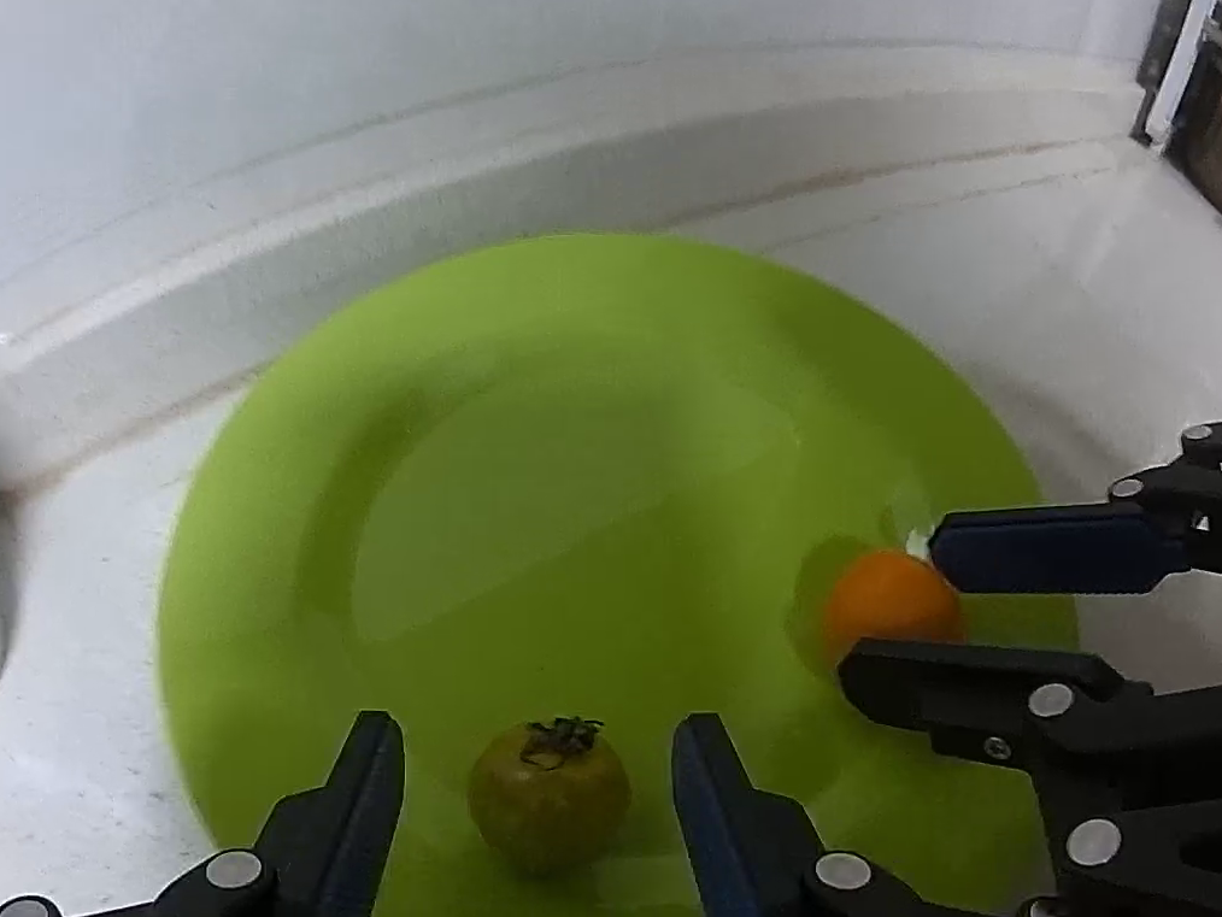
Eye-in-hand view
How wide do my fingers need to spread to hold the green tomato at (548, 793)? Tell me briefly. A grasp on the green tomato at (548, 793) requires a jaw opening of about 1.1 inches.
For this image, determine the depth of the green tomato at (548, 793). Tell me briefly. From where the picture was taken, the green tomato at (548, 793) is about 4.8 inches away.
